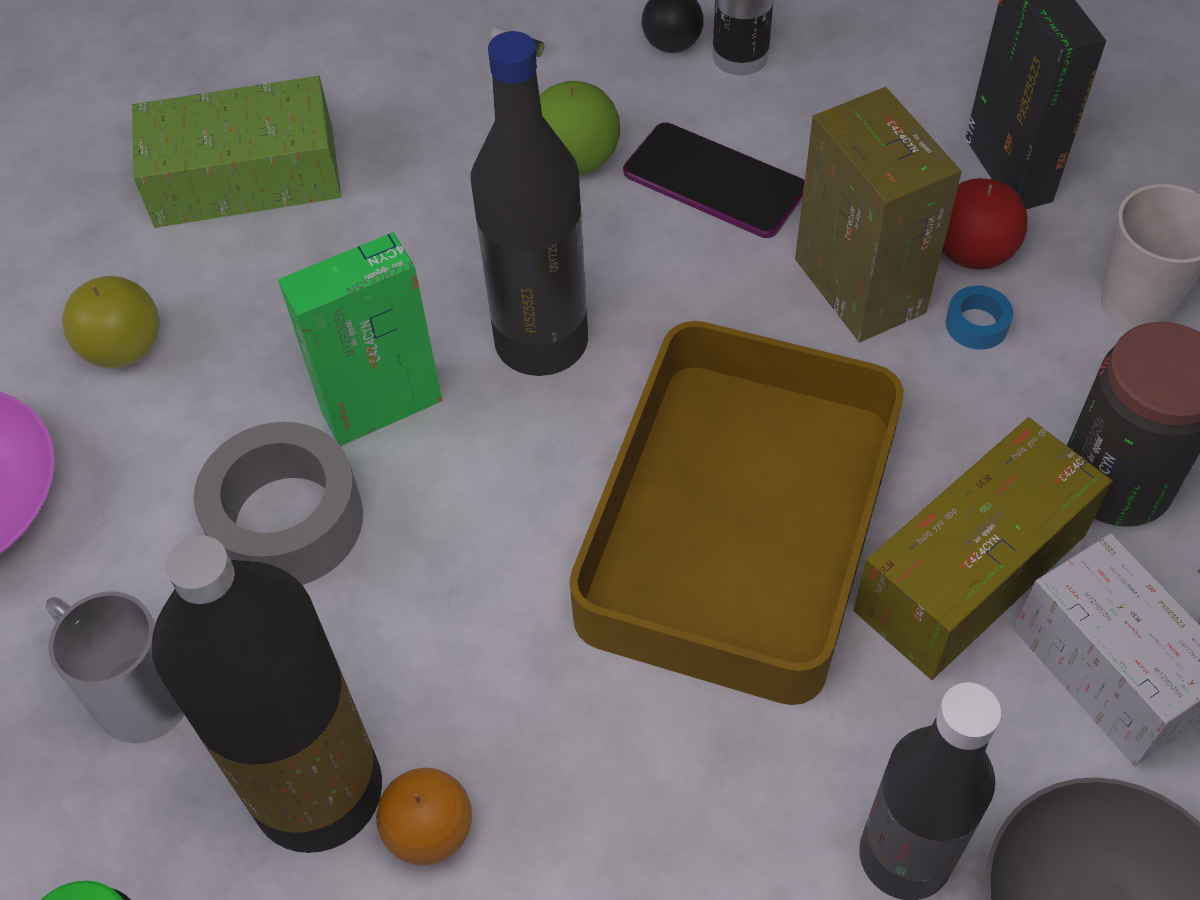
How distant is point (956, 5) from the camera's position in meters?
1.39

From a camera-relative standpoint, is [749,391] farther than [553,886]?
Yes

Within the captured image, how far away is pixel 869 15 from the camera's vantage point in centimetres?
138.4

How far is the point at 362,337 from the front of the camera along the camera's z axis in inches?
41.26

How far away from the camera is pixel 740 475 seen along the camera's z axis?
110.5cm

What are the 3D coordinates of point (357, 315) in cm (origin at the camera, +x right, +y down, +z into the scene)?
(-16.9, -9.4, 102.8)

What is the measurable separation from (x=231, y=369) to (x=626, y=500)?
340 mm

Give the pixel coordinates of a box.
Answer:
[363,337]

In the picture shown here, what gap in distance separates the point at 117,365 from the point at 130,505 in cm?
12.0

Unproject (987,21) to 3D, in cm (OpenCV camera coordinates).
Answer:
(36.2, -40.0, 137.5)

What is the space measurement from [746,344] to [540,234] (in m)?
0.19

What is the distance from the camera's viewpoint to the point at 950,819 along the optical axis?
0.81 m

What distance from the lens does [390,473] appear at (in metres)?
1.12

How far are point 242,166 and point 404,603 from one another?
41.4 centimetres

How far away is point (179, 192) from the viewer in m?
1.23

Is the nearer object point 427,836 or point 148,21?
point 427,836

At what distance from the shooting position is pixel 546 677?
1.02 meters

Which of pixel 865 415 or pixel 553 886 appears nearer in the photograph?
pixel 553 886
